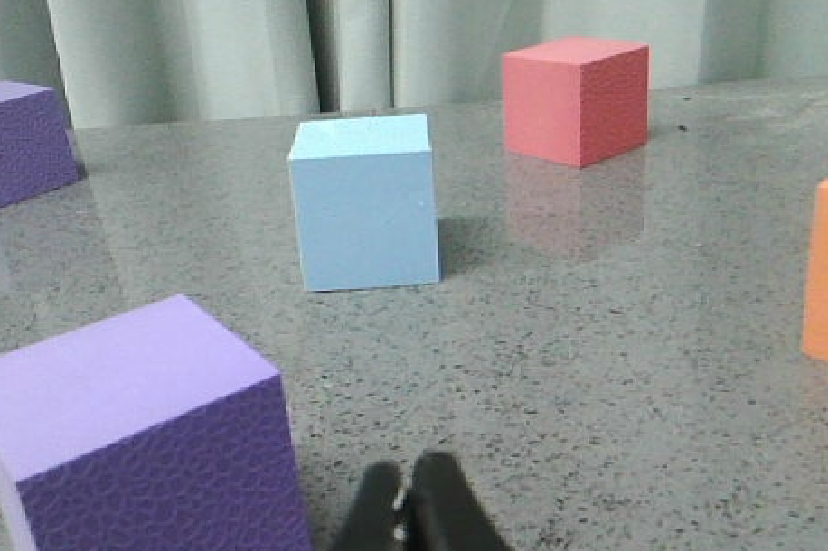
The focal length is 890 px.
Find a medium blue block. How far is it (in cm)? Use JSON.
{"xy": [362, 168], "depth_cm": 36.9}
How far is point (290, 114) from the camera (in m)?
0.693
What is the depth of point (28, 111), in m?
0.536
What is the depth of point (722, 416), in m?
0.281
